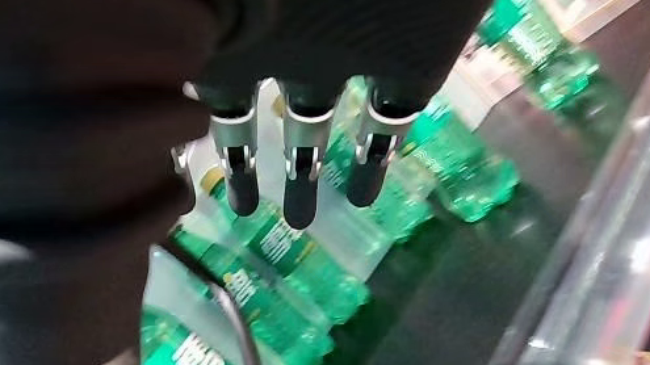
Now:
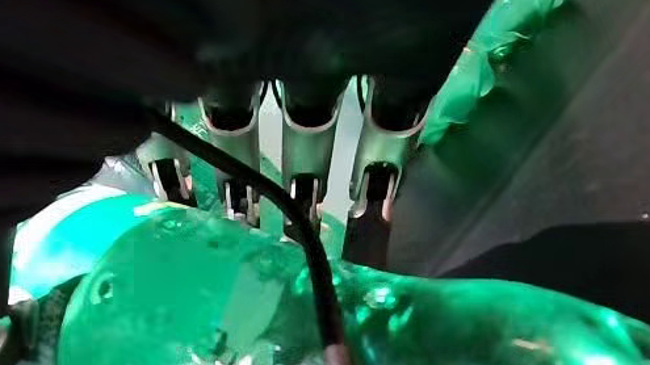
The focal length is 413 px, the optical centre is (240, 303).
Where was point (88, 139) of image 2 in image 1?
on the gripper
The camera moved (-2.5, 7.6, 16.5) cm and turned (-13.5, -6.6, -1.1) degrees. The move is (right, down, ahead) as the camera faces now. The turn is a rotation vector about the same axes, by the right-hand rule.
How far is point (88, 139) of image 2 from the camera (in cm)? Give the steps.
Same point in image 1: it moves with the camera, so can't triangulate
Estimated depth ≈ 6.0 cm
